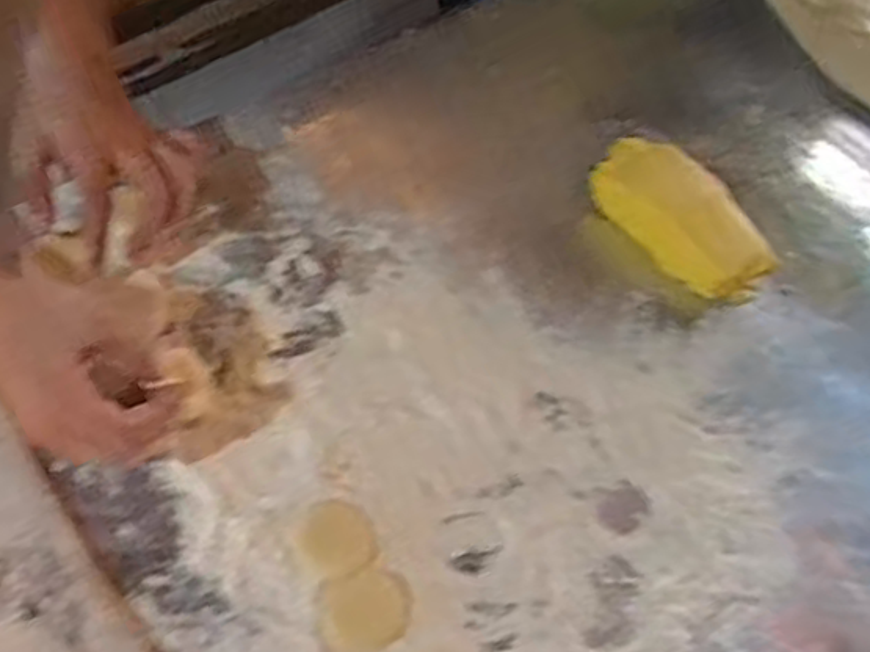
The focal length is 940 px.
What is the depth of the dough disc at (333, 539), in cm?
59.0
